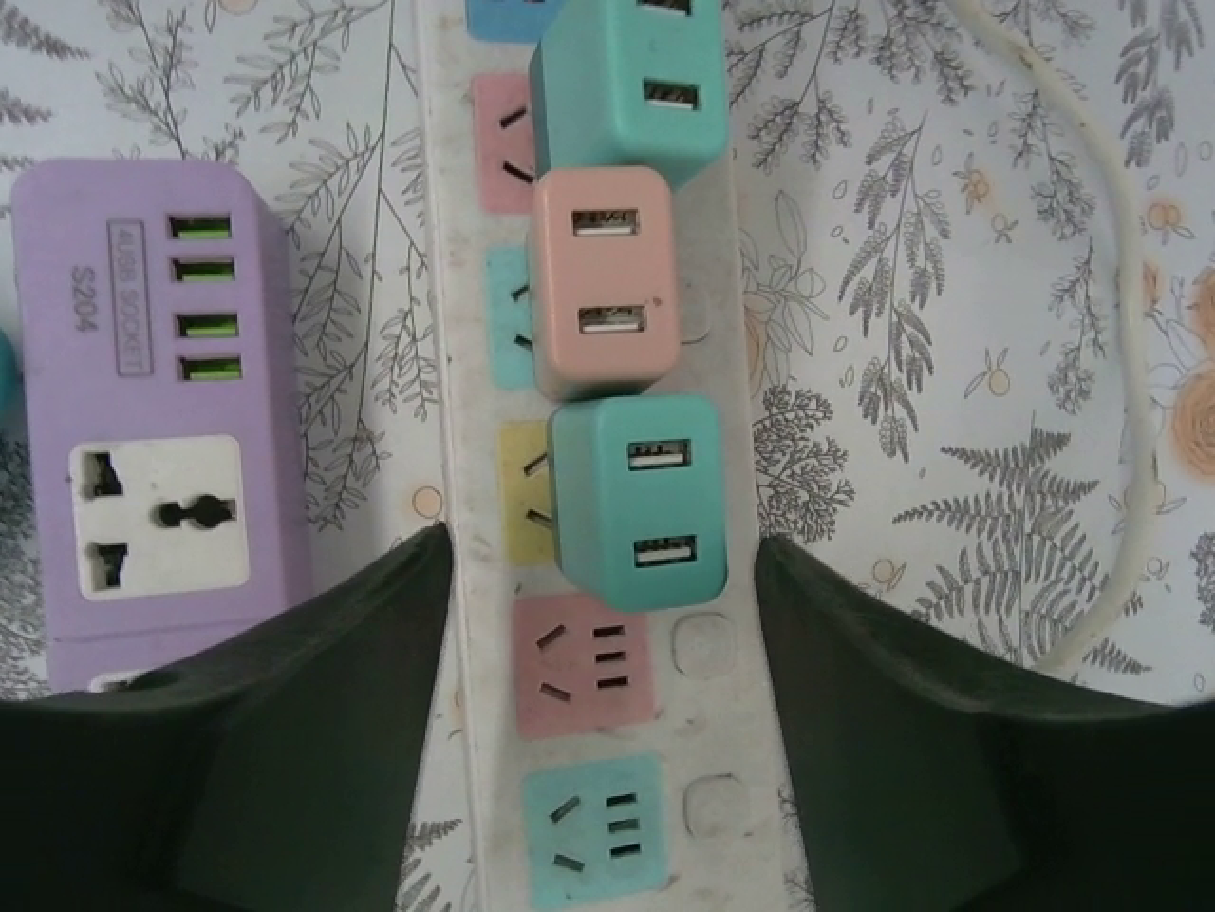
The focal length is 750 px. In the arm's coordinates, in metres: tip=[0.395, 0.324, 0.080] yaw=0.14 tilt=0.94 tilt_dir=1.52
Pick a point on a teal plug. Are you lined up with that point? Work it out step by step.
Teal plug: pixel (638, 504)
Where the gripper would land if it went straight down: (602, 549)
Offset right in the image ≈ 0.003 m
Offset up in the image ≈ 0.010 m
Image right, in the arm's axes = (cos(yaw), sin(yaw)) = (cos(0.14), sin(0.14)) = (0.990, 0.140)
Image up, in the arm's axes = (-sin(yaw), cos(yaw)) = (-0.140, 0.990)
Move = offset right * image right + offset up * image up = 0.003 * (0.990, 0.140) + 0.010 * (-0.140, 0.990) = (0.002, 0.010) m
Target = tip + move = (0.395, 0.324) + (0.002, 0.010) = (0.397, 0.334) m
Length of the move = sqrt(0.002^2 + 0.010^2) = 0.010 m
Lined up (within 0.02 m)? 0.010 < 0.02, so yes
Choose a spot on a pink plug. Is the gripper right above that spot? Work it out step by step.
Pink plug: pixel (602, 280)
Where the gripper would land if it went straight down: (602, 549)
Offset right in the image ≈ -0.003 m
Offset up in the image ≈ 0.051 m
Image right, in the arm's axes = (cos(yaw), sin(yaw)) = (cos(0.14), sin(0.14)) = (0.990, 0.140)
Image up, in the arm's axes = (-sin(yaw), cos(yaw)) = (-0.140, 0.990)
Move = offset right * image right + offset up * image up = -0.003 * (0.990, 0.140) + 0.051 * (-0.140, 0.990) = (-0.010, 0.050) m
Target = tip + move = (0.395, 0.324) + (-0.010, 0.050) = (0.385, 0.374) m
Length of the move = sqrt((-0.010)^2 + 0.050^2) = 0.051 m
Lined up (within 0.02 m)? 0.051 >= 0.02, so no
